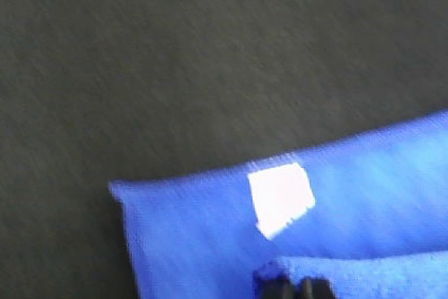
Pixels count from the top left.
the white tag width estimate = 28 mm
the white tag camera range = 238 mm
